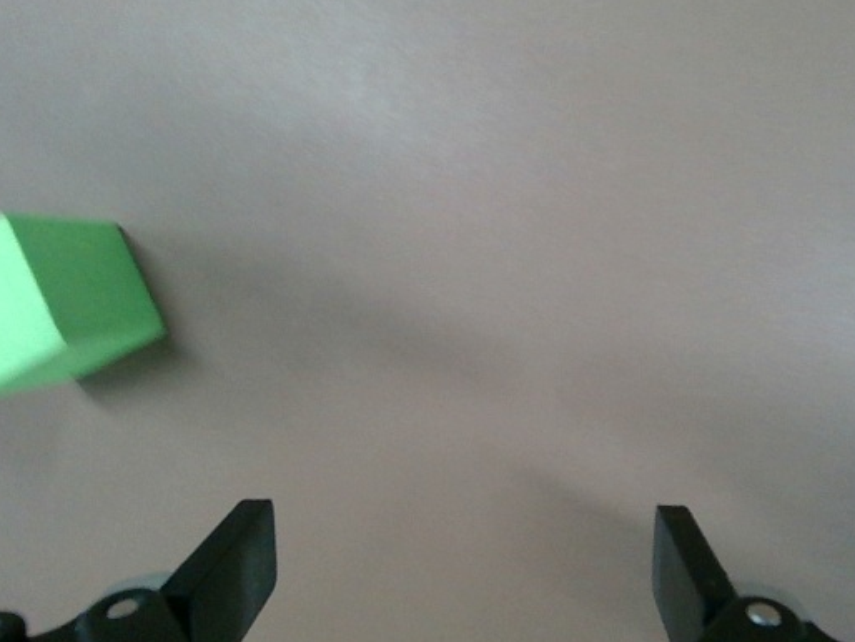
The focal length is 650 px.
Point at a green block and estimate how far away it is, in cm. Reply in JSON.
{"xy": [59, 295], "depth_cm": 26.3}
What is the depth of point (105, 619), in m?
0.10
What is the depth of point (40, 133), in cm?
31.5
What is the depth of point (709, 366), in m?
0.28
